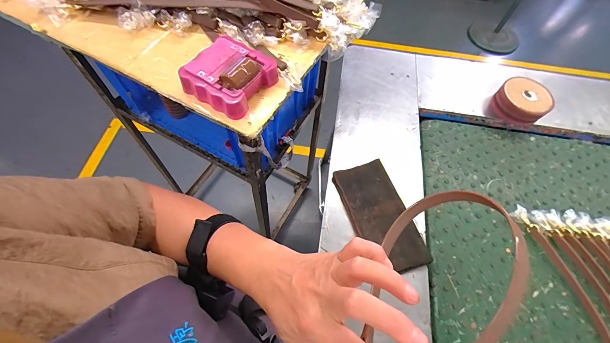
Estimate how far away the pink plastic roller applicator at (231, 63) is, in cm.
42.0
